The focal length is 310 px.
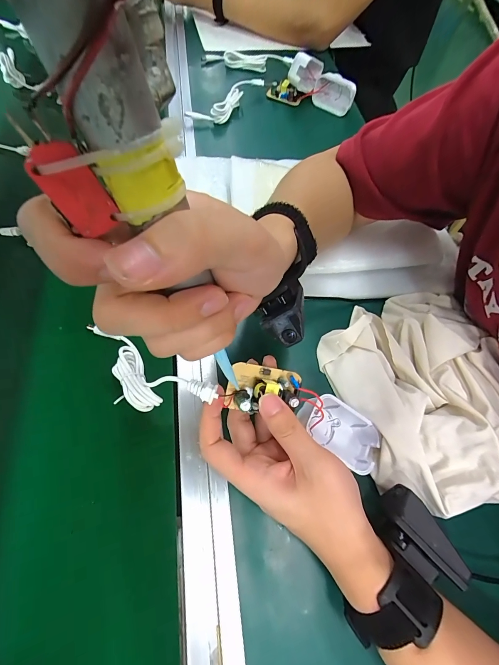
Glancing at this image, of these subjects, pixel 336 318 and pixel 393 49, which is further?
pixel 393 49

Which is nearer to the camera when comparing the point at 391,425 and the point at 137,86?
the point at 137,86

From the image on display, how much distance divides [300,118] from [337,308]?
40.4cm

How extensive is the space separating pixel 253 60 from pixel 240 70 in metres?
0.029

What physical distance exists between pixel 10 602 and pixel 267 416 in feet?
1.742

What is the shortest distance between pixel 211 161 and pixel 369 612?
1.689 ft

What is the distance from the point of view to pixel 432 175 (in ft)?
0.892

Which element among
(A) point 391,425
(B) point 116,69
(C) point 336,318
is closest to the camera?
(B) point 116,69

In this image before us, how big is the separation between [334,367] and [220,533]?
0.180 m

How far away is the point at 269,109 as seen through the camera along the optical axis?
0.546m

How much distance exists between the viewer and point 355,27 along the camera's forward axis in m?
0.641

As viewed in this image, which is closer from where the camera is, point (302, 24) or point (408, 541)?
point (408, 541)

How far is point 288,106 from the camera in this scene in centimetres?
54.9

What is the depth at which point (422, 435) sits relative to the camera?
259 mm

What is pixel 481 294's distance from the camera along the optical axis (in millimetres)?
285

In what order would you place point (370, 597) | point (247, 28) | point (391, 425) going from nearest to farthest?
point (370, 597) → point (391, 425) → point (247, 28)

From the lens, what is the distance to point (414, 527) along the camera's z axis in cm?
22.1

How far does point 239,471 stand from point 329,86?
2.119ft

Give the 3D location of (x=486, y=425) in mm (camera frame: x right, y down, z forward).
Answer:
(184, 72, 237)

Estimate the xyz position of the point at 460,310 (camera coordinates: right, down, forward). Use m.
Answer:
(0.243, -0.026, 0.350)

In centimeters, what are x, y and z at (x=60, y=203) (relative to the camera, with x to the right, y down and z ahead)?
(-6.1, -4.2, 9.8)

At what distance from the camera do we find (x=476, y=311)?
29.3 cm

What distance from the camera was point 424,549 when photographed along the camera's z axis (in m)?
0.217
